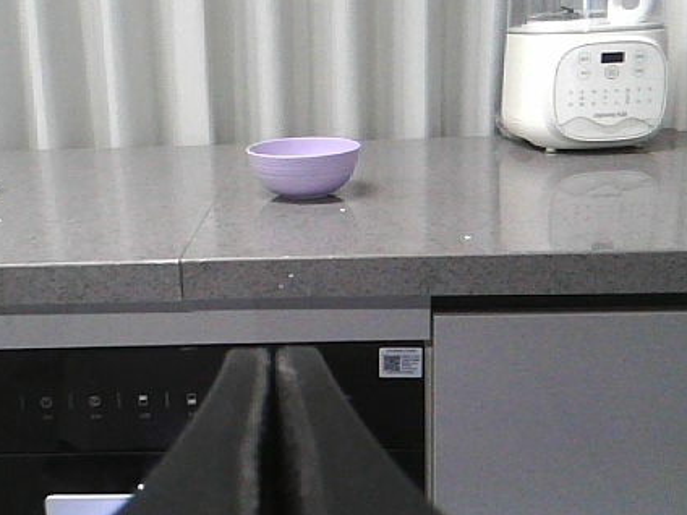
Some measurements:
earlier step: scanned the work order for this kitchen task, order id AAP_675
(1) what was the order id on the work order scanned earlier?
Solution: AAP_675
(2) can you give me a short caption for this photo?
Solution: a bowl and an appliance on a kitchen counter
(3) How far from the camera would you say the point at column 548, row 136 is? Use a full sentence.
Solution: Looking through the camera, the point at column 548, row 136 is about 115 centimeters away.
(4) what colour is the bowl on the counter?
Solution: it's a light purple.
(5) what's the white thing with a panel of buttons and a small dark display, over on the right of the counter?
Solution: a countertop kitchen appliance
